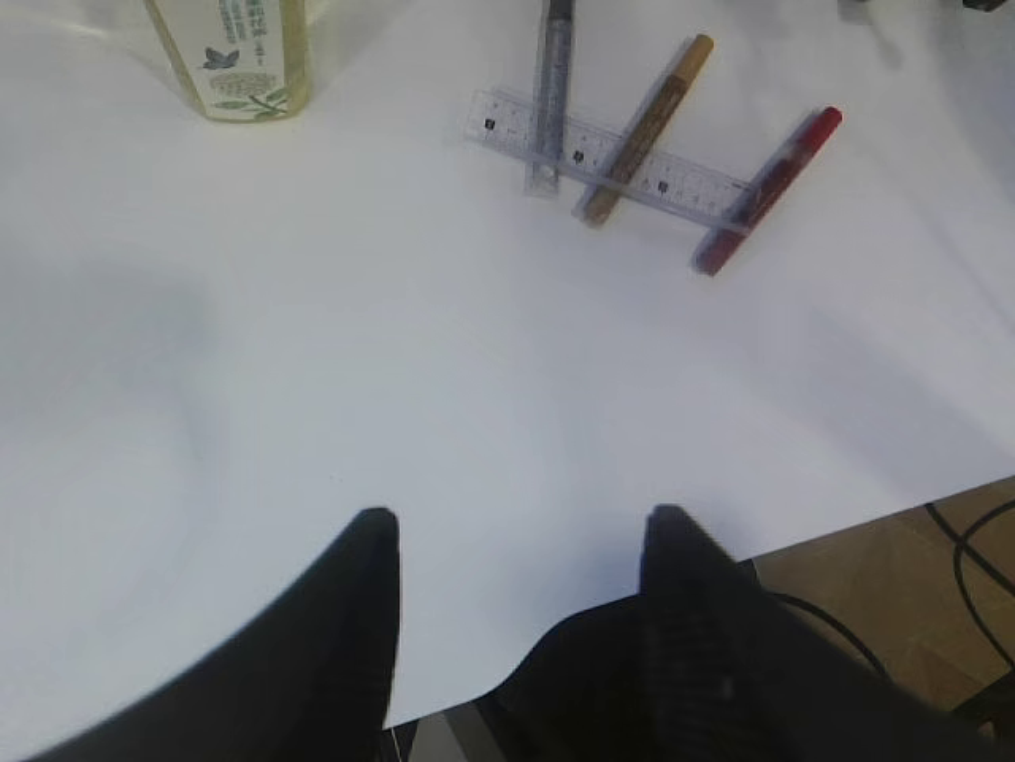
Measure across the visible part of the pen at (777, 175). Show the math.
Physical span ≈ 12.7 cm
Opposite edges: (700, 270), (833, 108)
Apparent span = √((833 - 700)² + (270 - 108)²) = 210 px
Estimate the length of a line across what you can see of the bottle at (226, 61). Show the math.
Physical span ≈ 5.7 cm
Opposite edges: (172, 61), (306, 61)
Apparent span = 306 - 172 = 134 px
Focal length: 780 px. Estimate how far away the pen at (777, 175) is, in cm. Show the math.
Distance = focal length · physical span / apparent span = 780 · 12.7 / 210 = 47.2 cm
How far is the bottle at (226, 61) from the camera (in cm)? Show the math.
Distance = focal length · physical span / apparent span = 780 · 5.7 / 134 = 33.2 cm
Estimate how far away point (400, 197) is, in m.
0.408
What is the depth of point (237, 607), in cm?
37.2
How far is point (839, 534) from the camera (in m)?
0.447
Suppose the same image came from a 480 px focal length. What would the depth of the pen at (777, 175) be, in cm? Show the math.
Distance = focal length · physical span / apparent span = 480 · 12.7 / 210 = 29.0 cm
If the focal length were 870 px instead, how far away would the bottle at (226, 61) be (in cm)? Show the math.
Distance = focal length · physical span / apparent span = 870 · 5.7 / 134 = 37.0 cm
